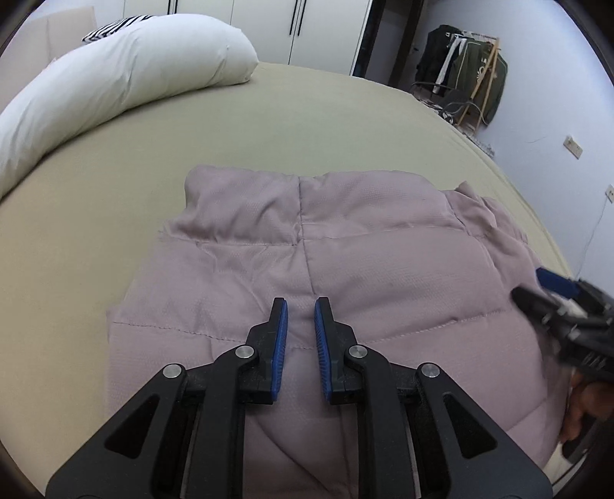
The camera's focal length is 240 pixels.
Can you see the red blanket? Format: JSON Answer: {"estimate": false}
At which pixel can you see the olive-beige bed sheet, and how far away, in centimeters? Format: JSON Answer: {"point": [307, 127], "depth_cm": 41.8}
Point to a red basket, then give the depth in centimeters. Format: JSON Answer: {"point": null, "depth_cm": null}
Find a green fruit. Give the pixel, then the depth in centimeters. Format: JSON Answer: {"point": null, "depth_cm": null}
From this vantage point, how far off is the lilac quilted padded garment located at (345, 269) in centimeters? Format: JSON Answer: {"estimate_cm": 15.8}
